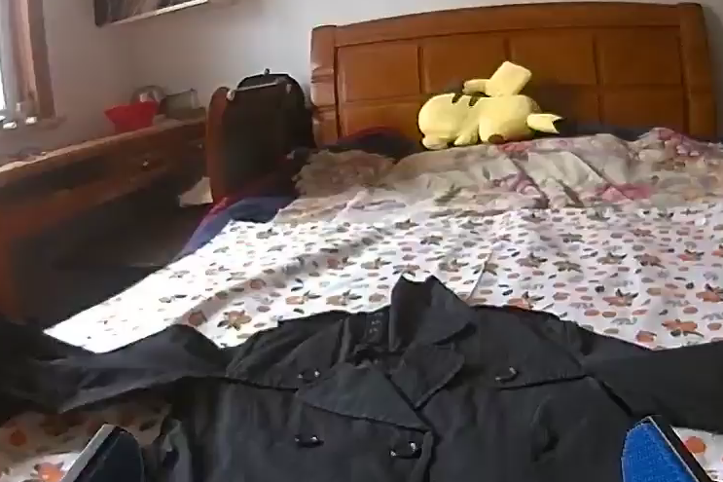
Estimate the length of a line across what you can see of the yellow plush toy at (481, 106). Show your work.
Physical span ≈ 37.0 cm
Opposite edges: (418, 119), (528, 97)
Apparent span = sqrt((528 - 418)^2 + (119 - 97)^2) = 112 px
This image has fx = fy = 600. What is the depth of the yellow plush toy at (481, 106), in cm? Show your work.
Distance = focal length * physical span / apparent span = 600 * 37.0 / 112 = 198.2 cm
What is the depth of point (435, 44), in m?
2.072
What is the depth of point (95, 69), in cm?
218.6
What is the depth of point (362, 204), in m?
1.547
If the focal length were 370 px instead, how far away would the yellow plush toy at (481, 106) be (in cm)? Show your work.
Distance = focal length * physical span / apparent span = 370 * 37.0 / 112 = 122.2 cm
